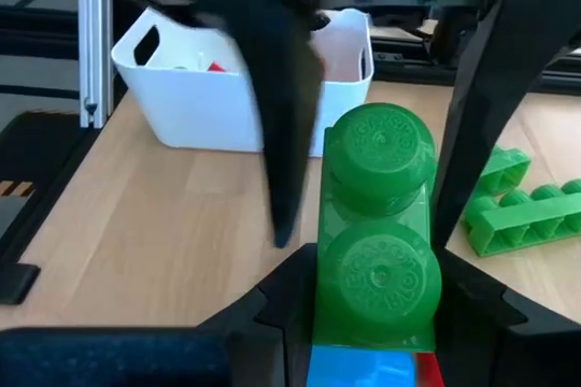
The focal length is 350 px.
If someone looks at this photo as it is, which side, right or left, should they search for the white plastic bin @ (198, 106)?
left
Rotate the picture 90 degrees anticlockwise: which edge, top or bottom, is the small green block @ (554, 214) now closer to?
top
